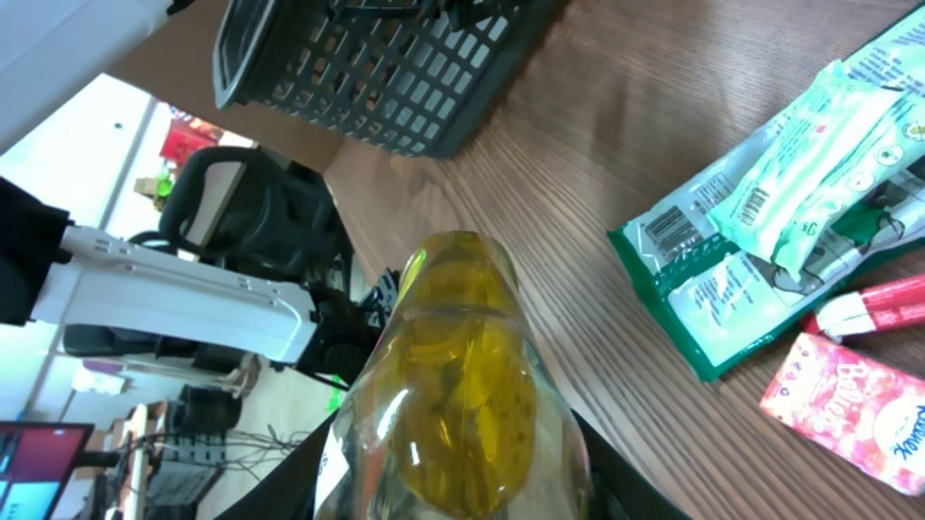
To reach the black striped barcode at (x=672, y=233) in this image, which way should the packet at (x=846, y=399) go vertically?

up

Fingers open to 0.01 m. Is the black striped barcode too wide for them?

Yes

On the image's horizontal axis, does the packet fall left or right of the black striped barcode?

right

